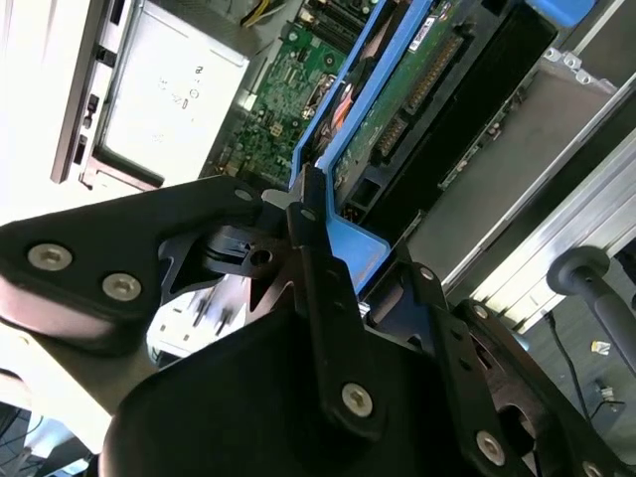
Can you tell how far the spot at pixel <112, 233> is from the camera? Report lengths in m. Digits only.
0.077
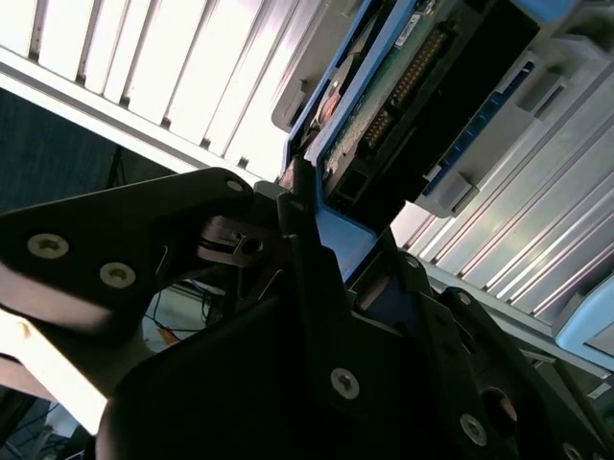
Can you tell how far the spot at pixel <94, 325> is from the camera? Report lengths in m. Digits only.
0.066
